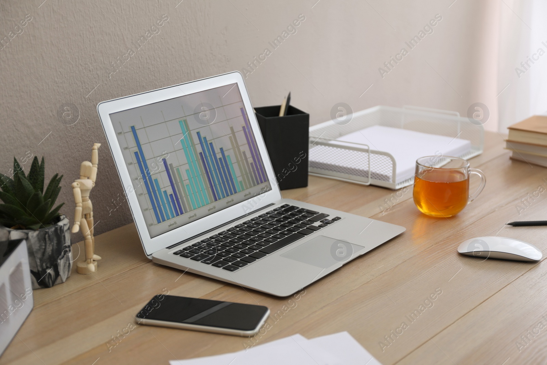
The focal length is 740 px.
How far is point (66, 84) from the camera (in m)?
0.937
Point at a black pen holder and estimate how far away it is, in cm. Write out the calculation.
Location: (286, 143)
Edge pixels: (277, 105), (296, 187)
Span in pixels = sqrt((296 - 277)**2 + (187 - 105)**2) = 84 px
Actual span ~ 12.4 cm
Depth = focal length * actual span / span in pixels = 740 * 12.4 / 84 = 109.2 cm
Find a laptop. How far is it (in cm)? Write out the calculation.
Location: (224, 192)
Edge pixels: (103, 102), (329, 273)
Span in pixels = sqrt((329 - 103)**2 + (273 - 102)**2) = 283 px
Actual span ~ 35.7 cm
Depth = focal length * actual span / span in pixels = 740 * 35.7 / 283 = 93.3 cm
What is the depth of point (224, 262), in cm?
86.6
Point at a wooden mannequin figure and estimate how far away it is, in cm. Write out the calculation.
Location: (86, 211)
Edge pixels: (84, 272), (93, 143)
Span in pixels = sqrt((93 - 84)**2 + (272 - 143)**2) = 129 px
Actual span ~ 15.0 cm
Depth = focal length * actual span / span in pixels = 740 * 15.0 / 129 = 86.0 cm
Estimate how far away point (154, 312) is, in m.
0.781
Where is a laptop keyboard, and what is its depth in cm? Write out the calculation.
Location: (256, 237)
Edge pixels: (174, 253), (340, 217)
Span in pixels = sqrt((340 - 174)**2 + (253 - 217)**2) = 170 px
Actual span ~ 21.2 cm
Depth = focal length * actual span / span in pixels = 740 * 21.2 / 170 = 92.3 cm
